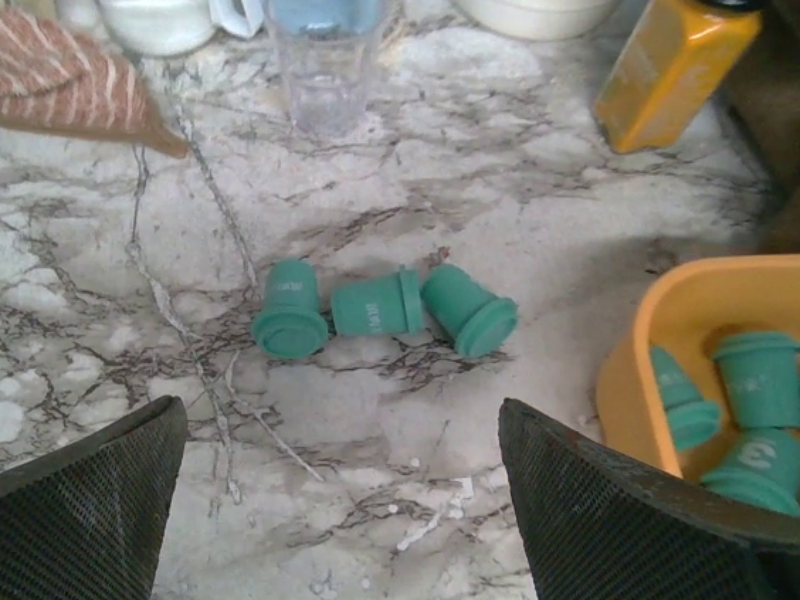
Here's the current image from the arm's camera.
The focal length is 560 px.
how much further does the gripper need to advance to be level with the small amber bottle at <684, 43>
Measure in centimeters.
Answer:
approx. 20.6 cm
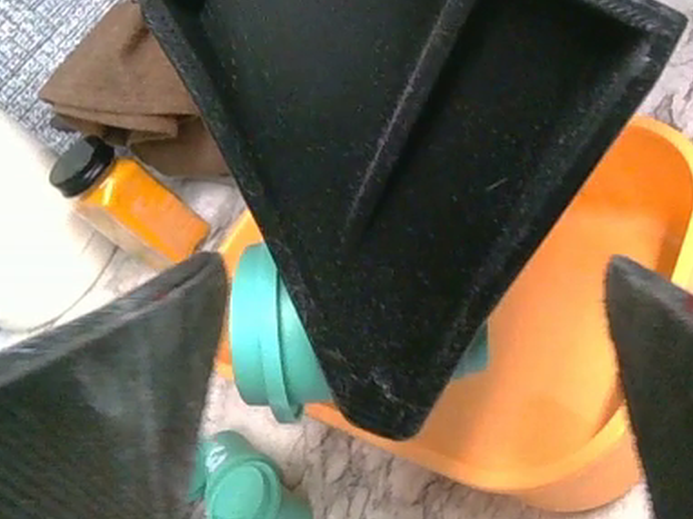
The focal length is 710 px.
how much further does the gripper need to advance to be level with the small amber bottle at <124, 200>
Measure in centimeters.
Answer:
approx. 20.5 cm
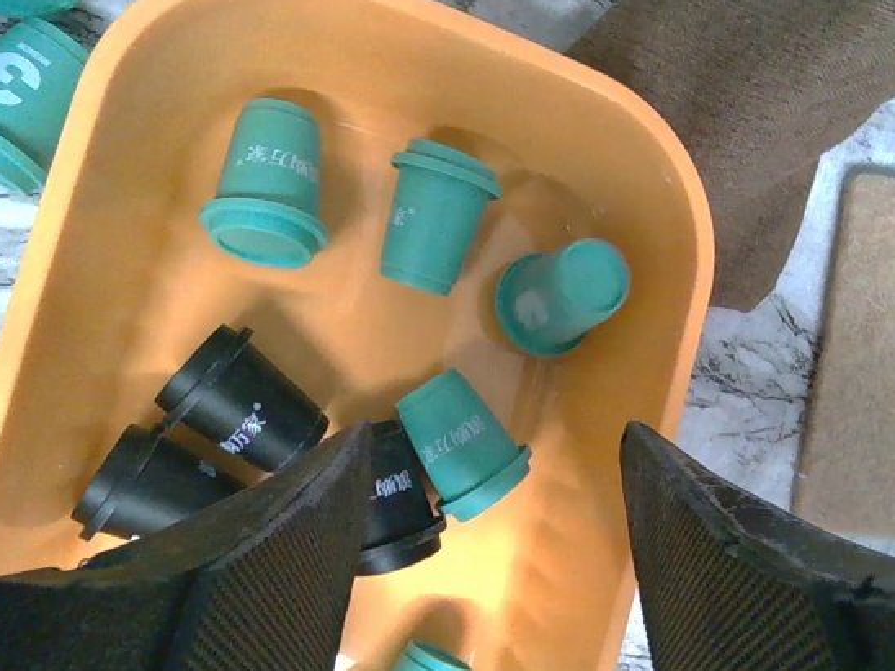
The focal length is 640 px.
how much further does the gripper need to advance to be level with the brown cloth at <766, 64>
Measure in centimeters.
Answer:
approx. 9.2 cm
